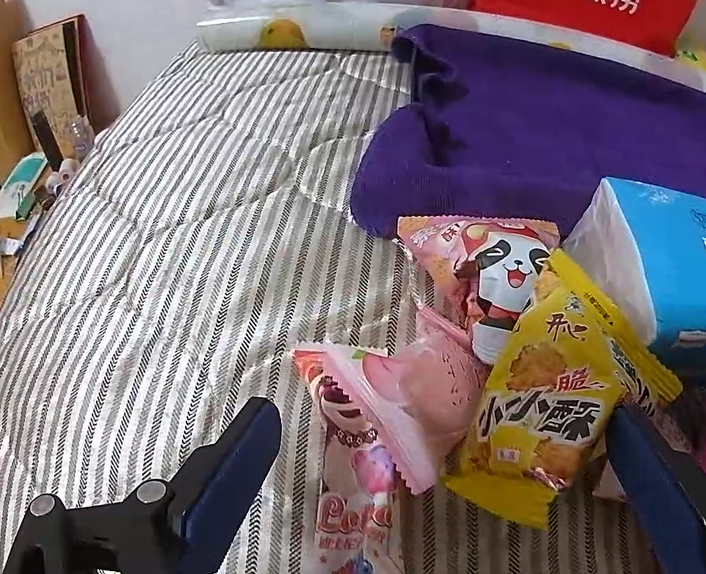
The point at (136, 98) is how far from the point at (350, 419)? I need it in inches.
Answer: about 13.3 in
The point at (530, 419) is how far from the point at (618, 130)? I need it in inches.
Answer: about 11.2 in
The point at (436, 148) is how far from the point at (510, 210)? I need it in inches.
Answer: about 2.7 in
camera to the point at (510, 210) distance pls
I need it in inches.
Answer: about 7.6 in
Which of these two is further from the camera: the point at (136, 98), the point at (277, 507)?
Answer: the point at (136, 98)
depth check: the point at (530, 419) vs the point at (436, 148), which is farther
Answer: the point at (436, 148)
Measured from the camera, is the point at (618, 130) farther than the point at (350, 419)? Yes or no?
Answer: yes
